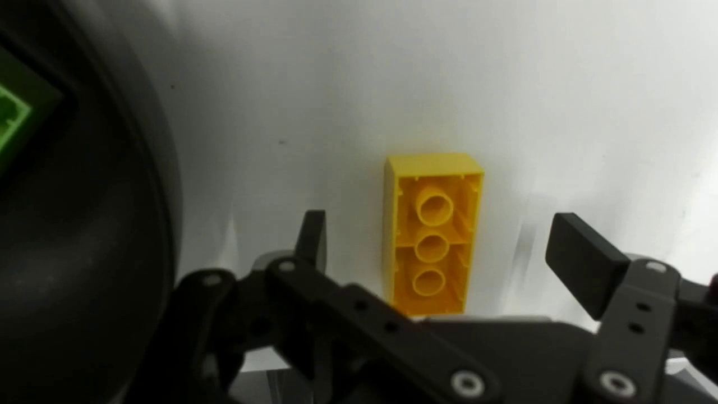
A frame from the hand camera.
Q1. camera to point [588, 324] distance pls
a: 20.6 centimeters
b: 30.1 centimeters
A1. a

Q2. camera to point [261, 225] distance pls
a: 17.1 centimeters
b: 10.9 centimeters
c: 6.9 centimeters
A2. a

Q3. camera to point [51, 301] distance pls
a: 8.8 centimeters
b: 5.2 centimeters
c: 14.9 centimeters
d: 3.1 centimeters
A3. c

